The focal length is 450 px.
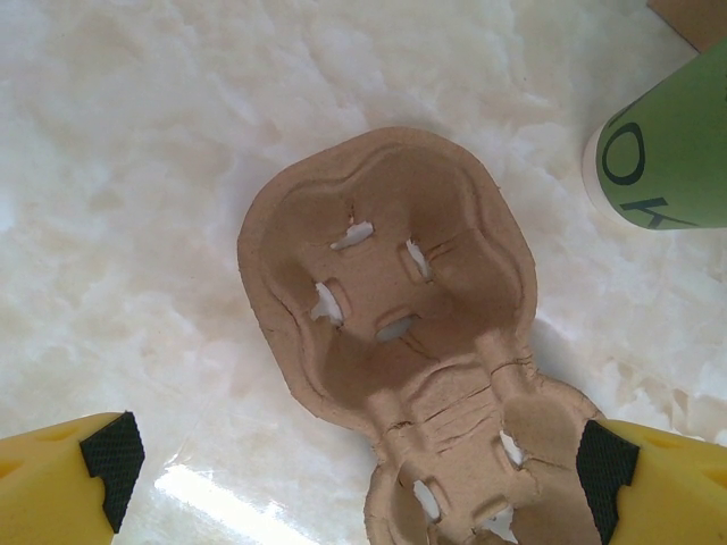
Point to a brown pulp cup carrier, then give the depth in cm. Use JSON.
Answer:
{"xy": [398, 329], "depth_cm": 21.1}

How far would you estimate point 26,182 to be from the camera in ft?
0.622

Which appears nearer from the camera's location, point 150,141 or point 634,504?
point 634,504

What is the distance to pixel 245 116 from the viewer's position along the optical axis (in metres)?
0.206

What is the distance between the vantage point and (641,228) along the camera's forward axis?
23.7cm

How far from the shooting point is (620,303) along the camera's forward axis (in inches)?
9.18

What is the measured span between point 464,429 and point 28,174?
0.688ft

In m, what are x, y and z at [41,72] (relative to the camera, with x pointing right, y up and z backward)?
(-0.137, 0.089, -0.192)

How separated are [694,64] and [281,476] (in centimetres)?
23.9

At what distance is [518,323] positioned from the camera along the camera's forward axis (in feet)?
0.567

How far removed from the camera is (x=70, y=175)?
192 mm

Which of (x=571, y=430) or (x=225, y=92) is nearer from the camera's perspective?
(x=571, y=430)

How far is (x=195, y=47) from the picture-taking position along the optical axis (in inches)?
8.01

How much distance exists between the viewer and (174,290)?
0.197 m

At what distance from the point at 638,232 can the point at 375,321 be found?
0.498ft

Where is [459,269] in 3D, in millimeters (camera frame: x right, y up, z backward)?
(45, 3, -194)

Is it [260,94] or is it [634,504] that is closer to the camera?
[634,504]

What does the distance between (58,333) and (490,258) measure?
184 millimetres
